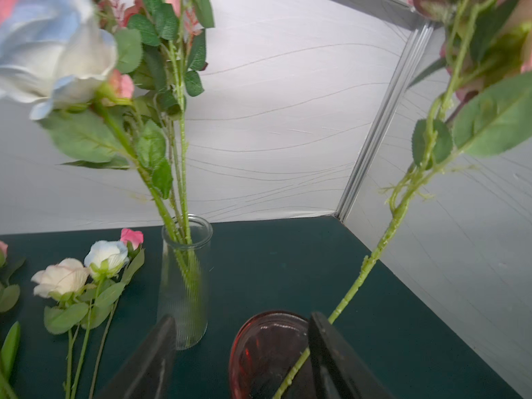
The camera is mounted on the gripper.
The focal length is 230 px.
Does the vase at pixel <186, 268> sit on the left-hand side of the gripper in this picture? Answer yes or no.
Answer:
Yes.
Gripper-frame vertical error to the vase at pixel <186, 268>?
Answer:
You'd move 13.0 cm down.
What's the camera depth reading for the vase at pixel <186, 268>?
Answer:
Close to 31.1 cm.
